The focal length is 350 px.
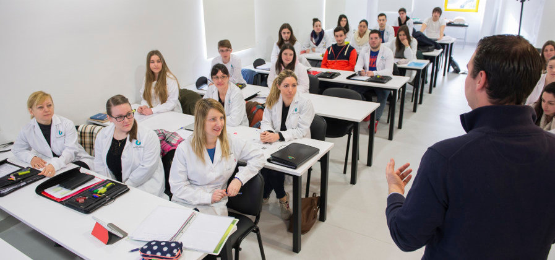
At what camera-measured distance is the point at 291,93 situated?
3.34m

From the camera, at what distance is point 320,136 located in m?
3.47

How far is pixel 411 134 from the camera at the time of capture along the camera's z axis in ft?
17.0

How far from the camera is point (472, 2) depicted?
11.8 m

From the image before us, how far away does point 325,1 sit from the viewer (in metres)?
9.48

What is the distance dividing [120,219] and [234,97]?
6.74 ft

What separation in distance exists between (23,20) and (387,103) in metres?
5.51

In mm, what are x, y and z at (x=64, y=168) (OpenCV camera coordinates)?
(-1656, 301, 2729)

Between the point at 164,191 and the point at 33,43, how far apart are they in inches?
84.0

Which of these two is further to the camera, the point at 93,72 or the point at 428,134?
the point at 428,134

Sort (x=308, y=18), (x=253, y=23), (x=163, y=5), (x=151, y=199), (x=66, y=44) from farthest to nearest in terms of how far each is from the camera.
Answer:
(x=308, y=18)
(x=253, y=23)
(x=163, y=5)
(x=66, y=44)
(x=151, y=199)

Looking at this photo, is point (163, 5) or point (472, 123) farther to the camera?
point (163, 5)

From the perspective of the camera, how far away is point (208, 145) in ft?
8.13

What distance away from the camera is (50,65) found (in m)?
3.67

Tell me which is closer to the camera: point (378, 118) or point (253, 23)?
point (378, 118)

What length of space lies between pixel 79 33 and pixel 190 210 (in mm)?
2958

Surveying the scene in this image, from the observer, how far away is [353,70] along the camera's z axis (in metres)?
5.98

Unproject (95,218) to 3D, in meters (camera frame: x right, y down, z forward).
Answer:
(-1.01, 0.49, 1.94)

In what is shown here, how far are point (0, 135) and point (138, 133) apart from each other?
173cm

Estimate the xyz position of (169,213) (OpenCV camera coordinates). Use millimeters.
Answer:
(-610, 472, 1975)

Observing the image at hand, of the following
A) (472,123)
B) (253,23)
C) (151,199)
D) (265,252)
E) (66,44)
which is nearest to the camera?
(472,123)

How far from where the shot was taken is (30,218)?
6.73 feet

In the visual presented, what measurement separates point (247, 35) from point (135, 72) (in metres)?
2.55
